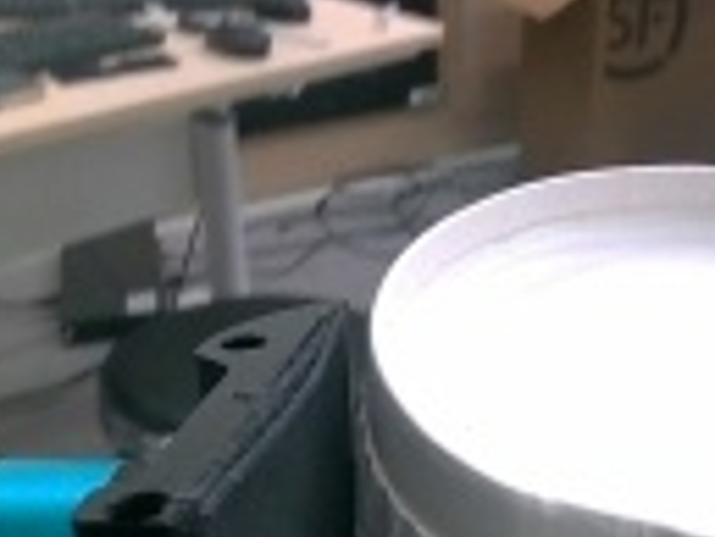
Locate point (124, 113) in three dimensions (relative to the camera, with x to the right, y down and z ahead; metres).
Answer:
(-0.245, -0.167, 1.421)

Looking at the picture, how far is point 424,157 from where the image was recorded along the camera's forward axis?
3.02 meters

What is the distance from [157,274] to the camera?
233.6cm

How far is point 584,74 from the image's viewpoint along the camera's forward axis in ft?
8.53

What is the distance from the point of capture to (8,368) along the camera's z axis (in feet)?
7.17

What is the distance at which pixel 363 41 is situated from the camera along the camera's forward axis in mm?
1665

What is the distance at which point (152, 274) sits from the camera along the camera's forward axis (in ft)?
7.66

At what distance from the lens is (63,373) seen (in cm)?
216.5

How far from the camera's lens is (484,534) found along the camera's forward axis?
0.08 metres

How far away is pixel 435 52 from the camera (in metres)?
2.93
